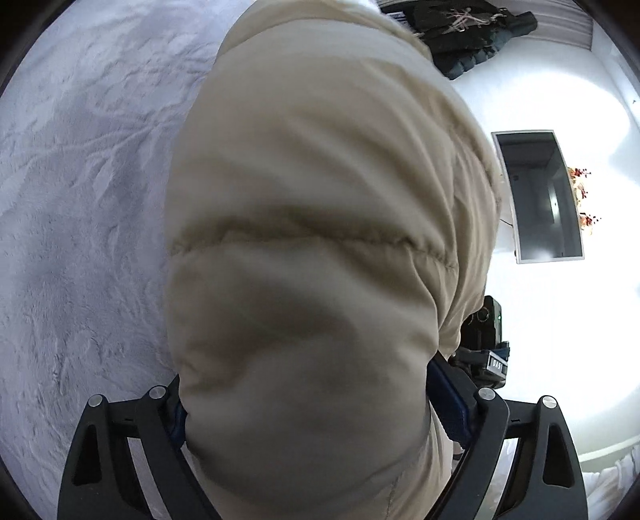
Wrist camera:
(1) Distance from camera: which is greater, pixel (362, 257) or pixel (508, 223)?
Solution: pixel (508, 223)
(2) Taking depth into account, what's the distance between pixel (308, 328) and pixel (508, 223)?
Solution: 137.3 cm
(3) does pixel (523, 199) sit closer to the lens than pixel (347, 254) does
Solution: no
